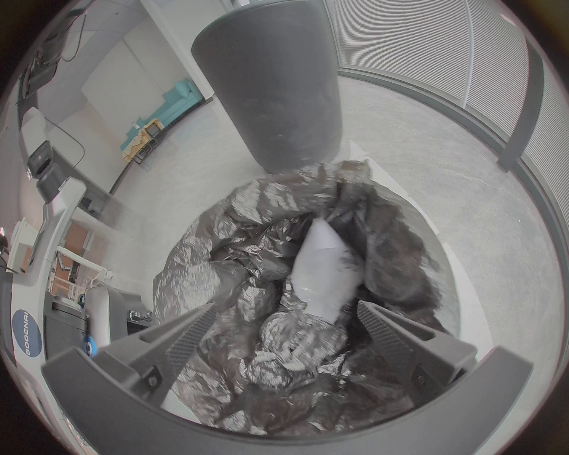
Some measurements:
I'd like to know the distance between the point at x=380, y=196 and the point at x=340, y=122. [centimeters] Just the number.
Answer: 41
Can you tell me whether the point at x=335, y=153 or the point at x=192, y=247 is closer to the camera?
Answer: point at x=192, y=247
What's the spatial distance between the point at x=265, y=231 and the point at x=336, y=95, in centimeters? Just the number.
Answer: 41
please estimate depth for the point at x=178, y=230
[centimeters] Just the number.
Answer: 58
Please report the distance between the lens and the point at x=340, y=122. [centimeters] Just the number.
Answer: 38
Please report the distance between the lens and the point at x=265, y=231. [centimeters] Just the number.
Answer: 16
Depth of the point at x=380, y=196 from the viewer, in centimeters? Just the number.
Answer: 10
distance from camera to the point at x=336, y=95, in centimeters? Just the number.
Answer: 31
